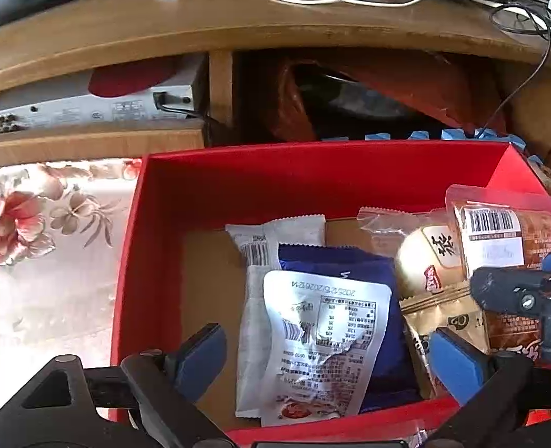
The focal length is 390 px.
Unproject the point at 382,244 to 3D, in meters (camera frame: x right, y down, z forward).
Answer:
(0.073, 0.014, 0.265)

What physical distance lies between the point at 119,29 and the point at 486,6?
395 mm

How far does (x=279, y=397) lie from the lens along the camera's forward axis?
197 mm

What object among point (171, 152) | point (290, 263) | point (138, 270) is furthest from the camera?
point (171, 152)

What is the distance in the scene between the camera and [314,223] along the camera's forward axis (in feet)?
0.921

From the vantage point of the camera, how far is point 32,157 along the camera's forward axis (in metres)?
0.324

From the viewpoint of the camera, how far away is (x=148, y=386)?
8.3 cm

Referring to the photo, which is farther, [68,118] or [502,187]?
[68,118]

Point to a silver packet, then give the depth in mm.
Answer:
[320, 345], 193 mm

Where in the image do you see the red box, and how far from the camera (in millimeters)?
[157, 224], 254 millimeters

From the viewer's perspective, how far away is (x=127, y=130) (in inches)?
12.28

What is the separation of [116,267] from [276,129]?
0.208 meters

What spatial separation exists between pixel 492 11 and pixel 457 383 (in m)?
0.395

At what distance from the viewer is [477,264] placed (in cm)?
21.7

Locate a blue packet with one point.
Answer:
(347, 261)

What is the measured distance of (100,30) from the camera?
283 mm

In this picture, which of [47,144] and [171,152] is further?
[47,144]

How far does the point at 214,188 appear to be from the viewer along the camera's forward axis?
280 millimetres

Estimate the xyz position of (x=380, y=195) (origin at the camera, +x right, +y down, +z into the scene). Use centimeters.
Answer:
(8.1, -2.3, 29.9)

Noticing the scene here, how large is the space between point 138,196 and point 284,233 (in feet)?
0.330
